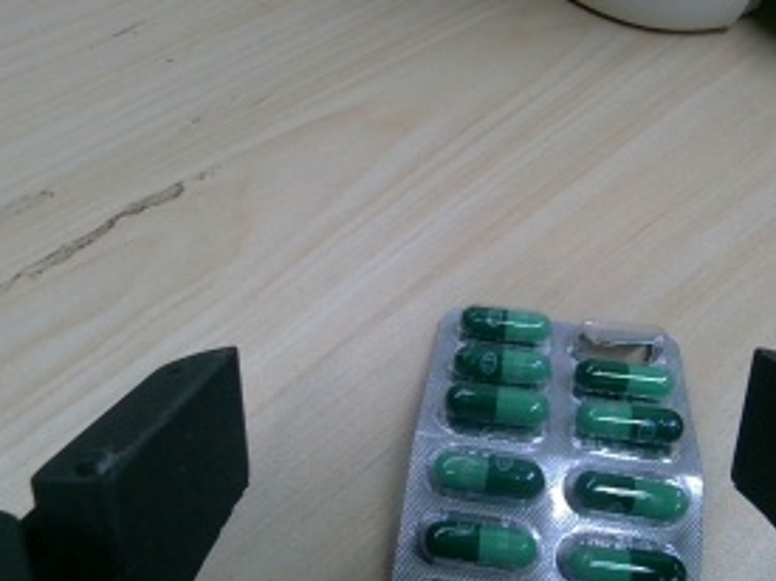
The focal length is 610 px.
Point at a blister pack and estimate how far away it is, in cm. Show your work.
Location: (551, 494)
Opposite edges: (407, 489), (700, 500)
Apparent span = sqrt((700 - 407)**2 + (500 - 489)**2) = 293 px
Real span ~ 6.0 cm
Depth = focal length * real span / apparent span = 610 * 6.0 / 293 = 12.5 cm
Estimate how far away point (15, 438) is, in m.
0.141
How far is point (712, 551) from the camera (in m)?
0.127
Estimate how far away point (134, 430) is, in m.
0.069
